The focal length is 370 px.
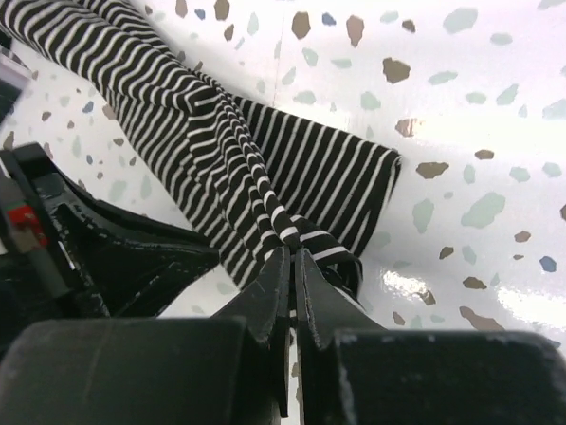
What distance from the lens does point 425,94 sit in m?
0.233

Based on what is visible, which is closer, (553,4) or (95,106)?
(553,4)

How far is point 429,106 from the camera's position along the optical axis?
23.3cm

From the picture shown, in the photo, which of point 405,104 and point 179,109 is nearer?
point 405,104

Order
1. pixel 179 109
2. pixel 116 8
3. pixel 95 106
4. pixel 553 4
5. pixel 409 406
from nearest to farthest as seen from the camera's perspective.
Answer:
1. pixel 409 406
2. pixel 553 4
3. pixel 179 109
4. pixel 116 8
5. pixel 95 106

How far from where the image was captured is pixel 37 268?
15.2 cm

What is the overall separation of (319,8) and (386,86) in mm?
76

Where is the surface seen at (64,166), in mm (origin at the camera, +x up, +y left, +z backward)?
(46, 218, -378)

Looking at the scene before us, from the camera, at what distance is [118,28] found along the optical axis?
0.303 m

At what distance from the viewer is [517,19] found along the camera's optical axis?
8.25 inches

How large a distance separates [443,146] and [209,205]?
0.170 m

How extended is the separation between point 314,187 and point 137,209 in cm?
17.1

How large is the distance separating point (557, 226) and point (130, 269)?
23.9 cm

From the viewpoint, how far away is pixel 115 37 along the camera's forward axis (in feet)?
0.981

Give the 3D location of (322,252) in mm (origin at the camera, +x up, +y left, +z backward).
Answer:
(-19, -19, -179)

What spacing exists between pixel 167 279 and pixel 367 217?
13.3 cm

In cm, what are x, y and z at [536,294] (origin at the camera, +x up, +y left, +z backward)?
(-4.9, -15.0, -21.3)

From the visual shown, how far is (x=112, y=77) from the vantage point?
0.299 metres

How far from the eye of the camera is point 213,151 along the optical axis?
276 mm

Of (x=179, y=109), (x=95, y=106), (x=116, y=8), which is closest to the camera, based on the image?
(x=179, y=109)

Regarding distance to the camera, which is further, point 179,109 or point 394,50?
point 179,109

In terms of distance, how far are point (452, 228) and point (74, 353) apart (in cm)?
23.4

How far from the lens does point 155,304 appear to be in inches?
8.68
